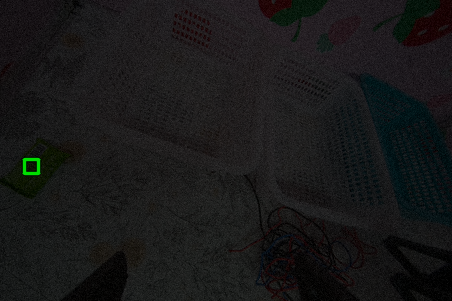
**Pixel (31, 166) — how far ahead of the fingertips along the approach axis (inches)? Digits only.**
6.3

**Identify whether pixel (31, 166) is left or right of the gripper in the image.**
left

